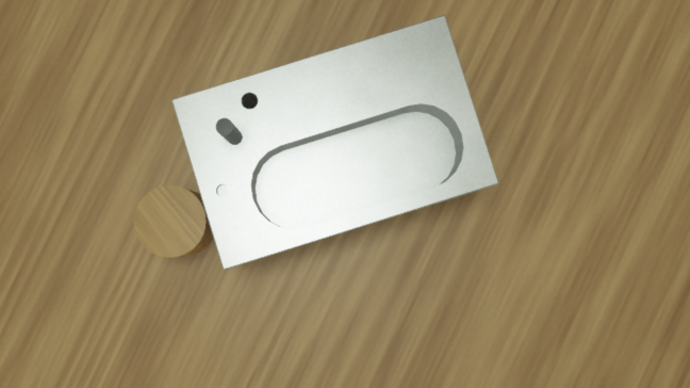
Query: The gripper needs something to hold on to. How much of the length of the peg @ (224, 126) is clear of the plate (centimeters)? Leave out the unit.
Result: 2.6
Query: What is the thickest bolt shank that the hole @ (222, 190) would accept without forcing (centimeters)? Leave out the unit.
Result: 0.5
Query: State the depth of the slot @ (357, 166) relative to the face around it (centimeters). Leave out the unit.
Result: 1.8
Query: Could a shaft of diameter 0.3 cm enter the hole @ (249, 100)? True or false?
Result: True
